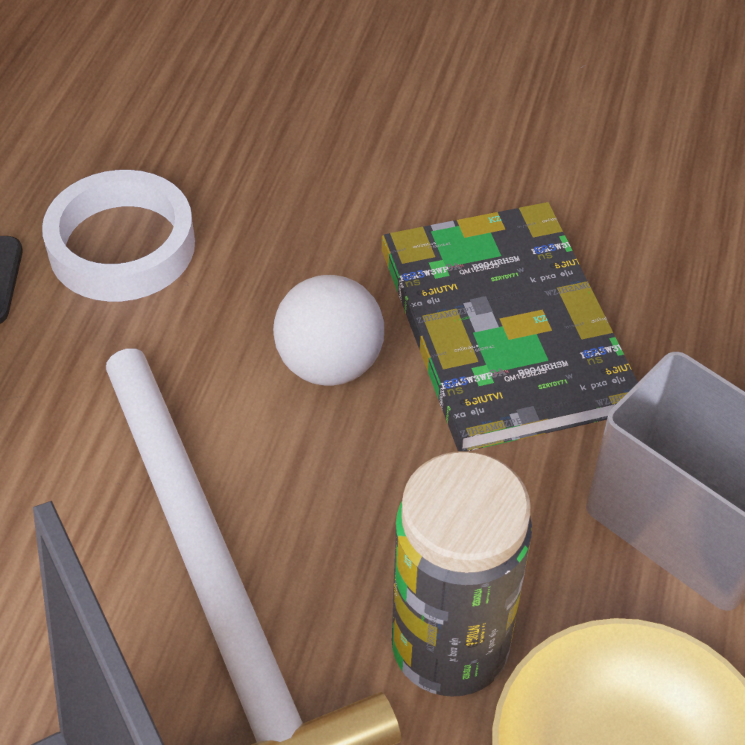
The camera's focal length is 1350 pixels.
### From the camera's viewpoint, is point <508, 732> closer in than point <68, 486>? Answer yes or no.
Yes

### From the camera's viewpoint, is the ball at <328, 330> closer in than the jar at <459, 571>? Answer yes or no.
No

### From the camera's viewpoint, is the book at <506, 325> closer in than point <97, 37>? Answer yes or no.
Yes

